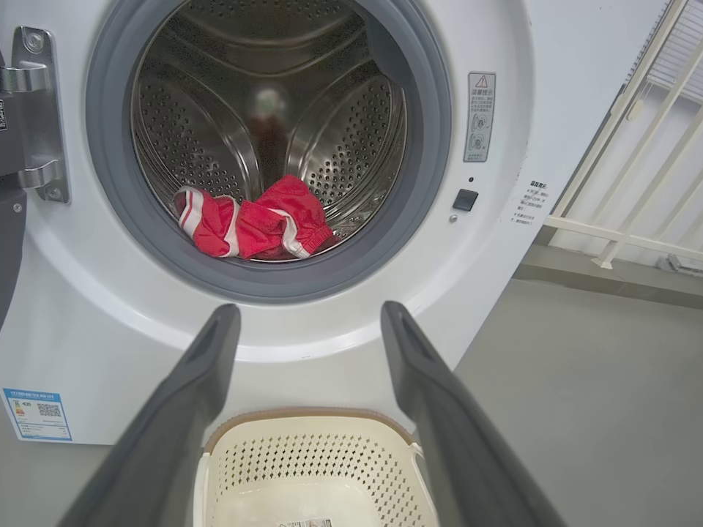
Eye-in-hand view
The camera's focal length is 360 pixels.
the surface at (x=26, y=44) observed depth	225 mm
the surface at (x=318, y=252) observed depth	465 mm
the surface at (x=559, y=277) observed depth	1431 mm
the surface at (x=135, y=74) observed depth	264 mm
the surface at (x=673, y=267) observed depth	1556 mm
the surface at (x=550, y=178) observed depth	380 mm
